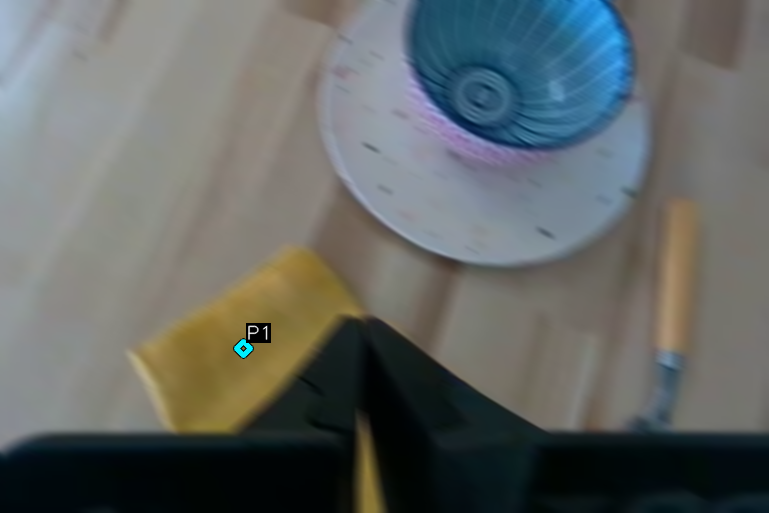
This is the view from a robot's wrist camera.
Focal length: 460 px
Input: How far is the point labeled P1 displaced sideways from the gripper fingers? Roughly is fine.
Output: 53 mm left
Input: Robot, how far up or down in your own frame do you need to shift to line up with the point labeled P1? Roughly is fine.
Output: 70 mm down
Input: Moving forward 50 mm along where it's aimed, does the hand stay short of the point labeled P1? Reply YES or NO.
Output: YES
